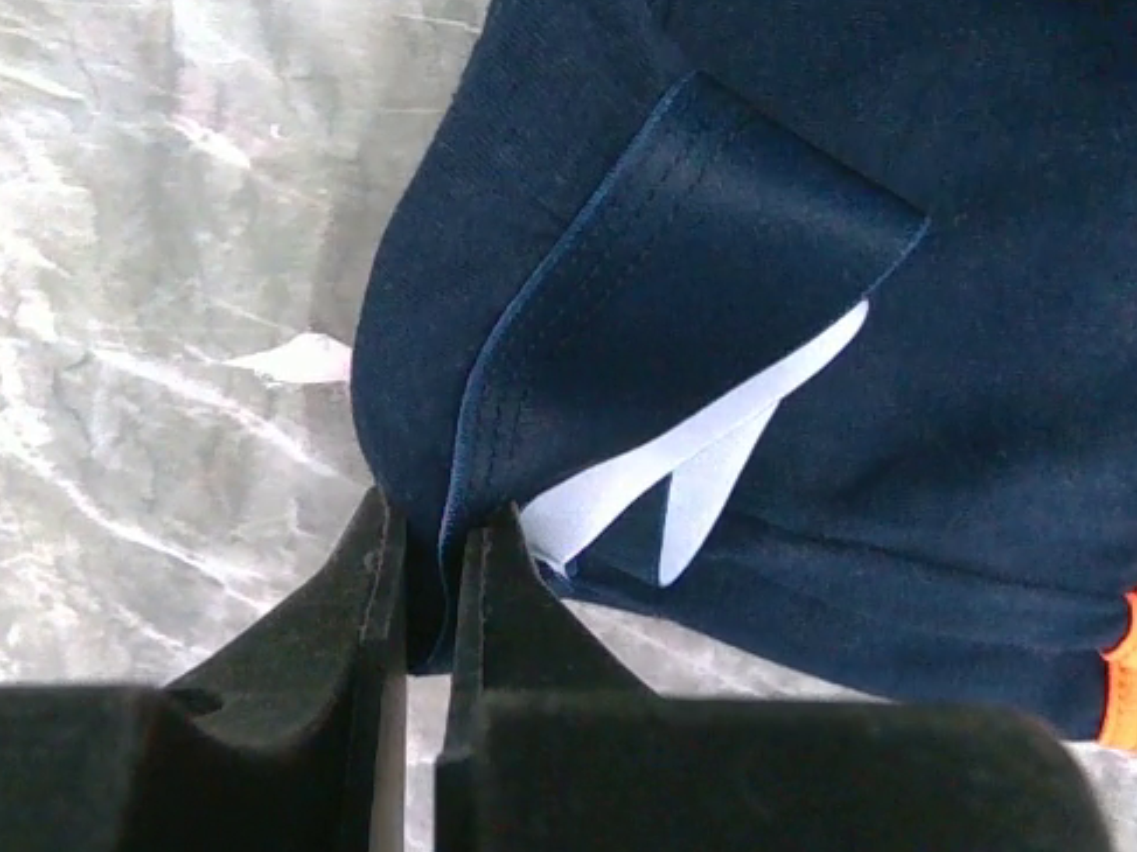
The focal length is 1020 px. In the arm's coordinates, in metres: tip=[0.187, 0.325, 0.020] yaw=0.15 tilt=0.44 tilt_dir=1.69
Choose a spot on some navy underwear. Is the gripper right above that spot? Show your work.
Navy underwear: at (970, 302)
Spot straight below the gripper: (446, 474)
Gap right in the picture ≈ 0.072 m
Gap up in the picture ≈ 0.034 m
Picture right, in the arm's axes = (cos(yaw), sin(yaw)) = (cos(0.15), sin(0.15)) = (0.989, 0.149)
Picture up, in the arm's axes = (-sin(yaw), cos(yaw)) = (-0.149, 0.989)
Move = gap right × picture right + gap up × picture up = 0.072 × (0.989, 0.149) + 0.034 × (-0.149, 0.989) = (0.066, 0.044) m
Target = tip + move = (0.187, 0.325) + (0.066, 0.044) = (0.253, 0.369) m
Distance to move = √(0.066² + 0.044²) = 0.079 m
Lined up (within 0.02 m)? 0.079 ≥ 0.02, so no
